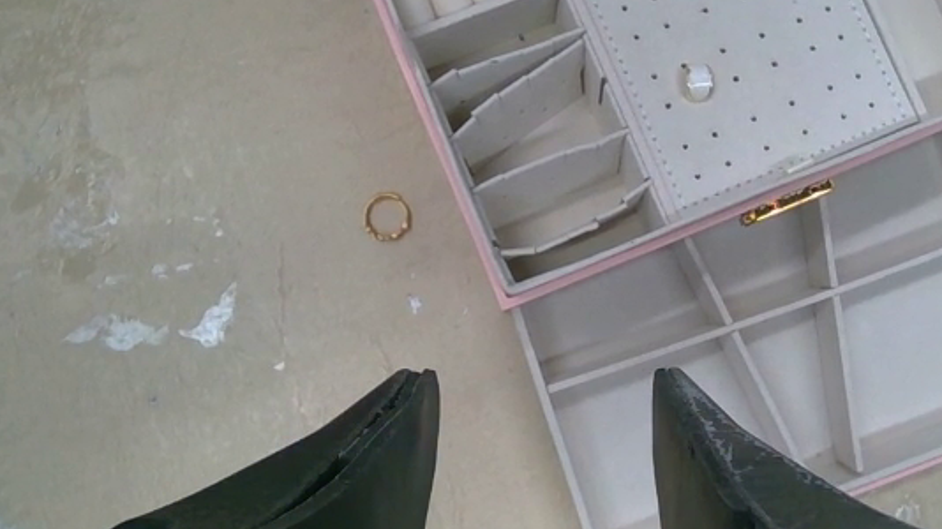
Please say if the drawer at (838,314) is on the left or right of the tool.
right

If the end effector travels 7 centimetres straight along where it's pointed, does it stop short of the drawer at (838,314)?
yes

